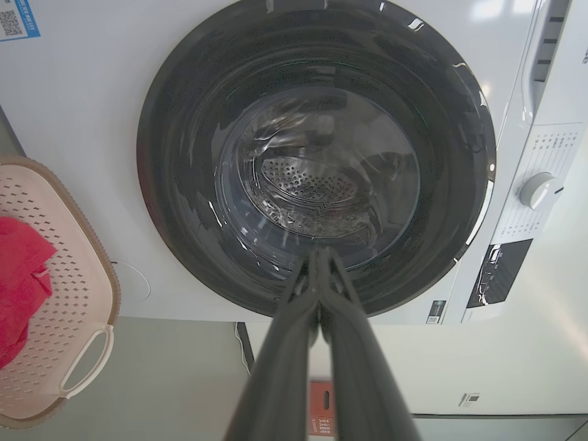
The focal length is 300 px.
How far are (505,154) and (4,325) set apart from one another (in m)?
0.703

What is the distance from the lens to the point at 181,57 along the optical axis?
0.337 m

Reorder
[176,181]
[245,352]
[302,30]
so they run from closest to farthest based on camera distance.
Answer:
[302,30]
[176,181]
[245,352]

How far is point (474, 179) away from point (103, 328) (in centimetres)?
57.7

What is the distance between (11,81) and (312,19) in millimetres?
415

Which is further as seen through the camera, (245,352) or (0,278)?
(245,352)

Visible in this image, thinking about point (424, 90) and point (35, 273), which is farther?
point (35, 273)

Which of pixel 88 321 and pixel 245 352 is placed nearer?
pixel 88 321

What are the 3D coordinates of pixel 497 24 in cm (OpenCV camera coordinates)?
(22.8, -22.1, 29.9)

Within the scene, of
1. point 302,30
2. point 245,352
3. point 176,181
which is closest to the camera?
point 302,30

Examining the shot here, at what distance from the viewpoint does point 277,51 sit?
0.326 metres

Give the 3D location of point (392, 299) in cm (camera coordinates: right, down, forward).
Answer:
(16.4, 13.2, 48.7)

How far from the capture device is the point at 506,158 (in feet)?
1.238

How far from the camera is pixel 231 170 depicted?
444 millimetres

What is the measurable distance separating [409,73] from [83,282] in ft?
1.804

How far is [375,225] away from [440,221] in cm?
9.7

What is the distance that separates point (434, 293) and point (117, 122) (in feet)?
1.887

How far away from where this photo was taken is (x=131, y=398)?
29.85 inches

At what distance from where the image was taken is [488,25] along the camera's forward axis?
301mm

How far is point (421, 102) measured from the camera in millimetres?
327

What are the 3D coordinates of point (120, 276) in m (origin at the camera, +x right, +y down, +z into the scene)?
(-0.326, 0.105, 0.588)

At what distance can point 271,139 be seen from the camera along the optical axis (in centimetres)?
42.8

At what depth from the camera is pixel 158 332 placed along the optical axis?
0.865 m
